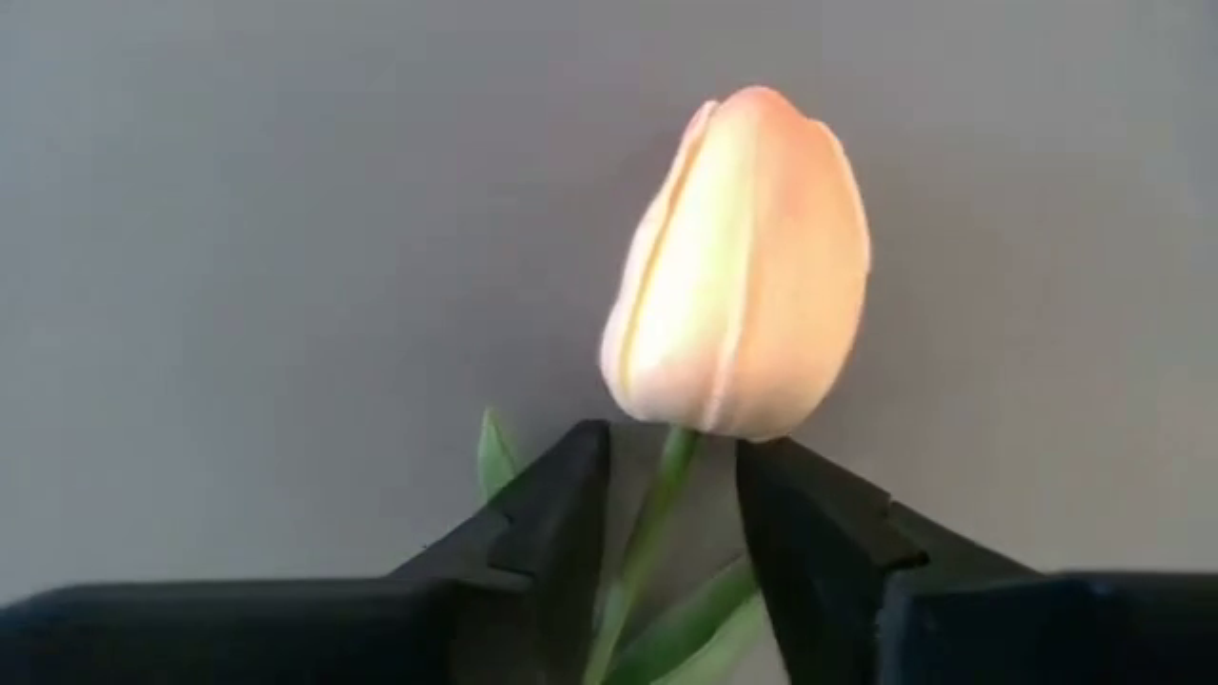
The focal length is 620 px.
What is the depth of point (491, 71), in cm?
8.4
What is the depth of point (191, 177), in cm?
8.0
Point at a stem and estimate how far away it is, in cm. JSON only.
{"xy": [623, 588], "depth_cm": 10.3}
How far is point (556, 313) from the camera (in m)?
0.09
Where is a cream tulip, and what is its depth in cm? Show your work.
Pixel: (737, 307)
Edges: (700, 429), (797, 111)
Span in the image = sqrt((797 - 700)^2 + (429 - 111)^2) = 332 px
Actual span ≈ 4.4 cm
Distance from the camera = focal length * actual span / span in the image = 620 * 4.4 / 332 = 8.2 cm
